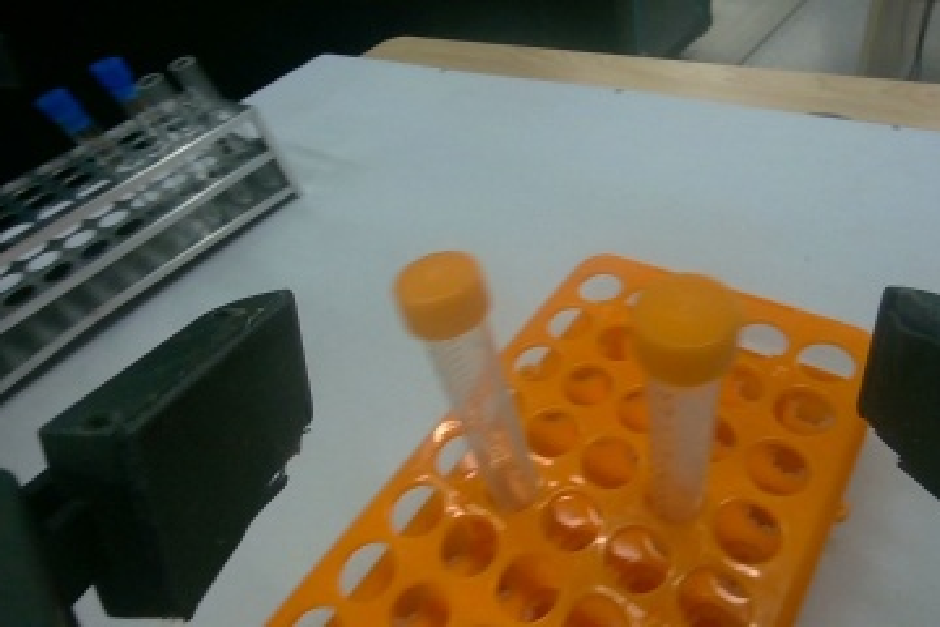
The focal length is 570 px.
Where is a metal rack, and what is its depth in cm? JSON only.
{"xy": [105, 218], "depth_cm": 35.5}
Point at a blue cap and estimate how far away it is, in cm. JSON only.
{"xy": [110, 71], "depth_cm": 33.4}
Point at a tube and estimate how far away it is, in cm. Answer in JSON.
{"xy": [439, 280], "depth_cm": 12.8}
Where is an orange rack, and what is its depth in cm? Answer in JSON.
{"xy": [575, 562], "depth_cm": 16.0}
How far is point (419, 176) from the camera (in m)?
0.423
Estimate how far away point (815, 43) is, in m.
1.915
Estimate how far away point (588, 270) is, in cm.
24.4
